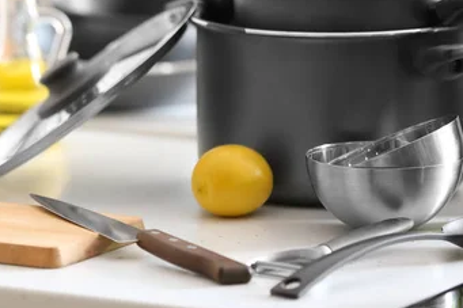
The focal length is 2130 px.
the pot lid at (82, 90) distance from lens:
1.86 m.
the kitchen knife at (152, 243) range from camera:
1.63 m.
